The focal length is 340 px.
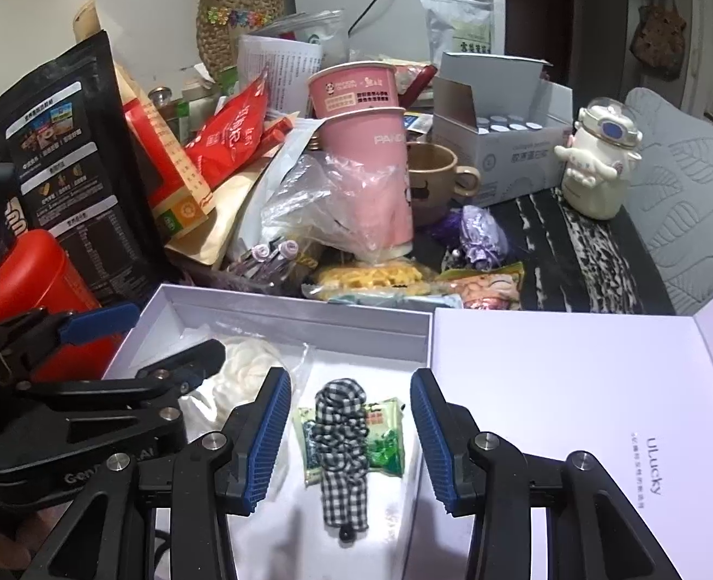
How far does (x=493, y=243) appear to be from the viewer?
30.1cm

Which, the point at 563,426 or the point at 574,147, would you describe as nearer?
the point at 563,426

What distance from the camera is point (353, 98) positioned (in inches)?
9.71

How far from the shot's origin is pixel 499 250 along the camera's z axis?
30.3 centimetres

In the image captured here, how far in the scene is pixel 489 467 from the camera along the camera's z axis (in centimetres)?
6.9

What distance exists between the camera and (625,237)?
35.2 centimetres

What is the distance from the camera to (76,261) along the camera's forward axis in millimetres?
218

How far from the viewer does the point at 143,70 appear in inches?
15.20

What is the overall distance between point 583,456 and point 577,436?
0.093m

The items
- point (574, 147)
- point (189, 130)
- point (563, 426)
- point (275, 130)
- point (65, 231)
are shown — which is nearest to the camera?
point (563, 426)

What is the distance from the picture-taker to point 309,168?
0.748ft

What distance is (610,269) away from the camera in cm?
31.1

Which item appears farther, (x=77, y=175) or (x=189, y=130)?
(x=189, y=130)

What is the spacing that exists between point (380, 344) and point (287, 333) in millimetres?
72

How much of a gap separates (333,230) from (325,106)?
0.114 metres

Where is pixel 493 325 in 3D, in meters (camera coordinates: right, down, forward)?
(0.085, 0.022, 0.196)

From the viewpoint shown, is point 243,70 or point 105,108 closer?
point 105,108

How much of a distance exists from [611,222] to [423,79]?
335 millimetres

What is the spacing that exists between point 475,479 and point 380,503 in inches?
5.59

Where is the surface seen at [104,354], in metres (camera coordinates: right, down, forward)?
(-0.202, 0.053, 0.211)

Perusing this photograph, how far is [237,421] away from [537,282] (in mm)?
311

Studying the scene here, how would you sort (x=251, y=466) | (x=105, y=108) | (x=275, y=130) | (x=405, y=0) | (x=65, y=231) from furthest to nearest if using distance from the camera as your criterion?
(x=405, y=0) → (x=275, y=130) → (x=65, y=231) → (x=105, y=108) → (x=251, y=466)

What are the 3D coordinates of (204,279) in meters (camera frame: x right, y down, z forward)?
(-0.135, -0.009, 0.278)
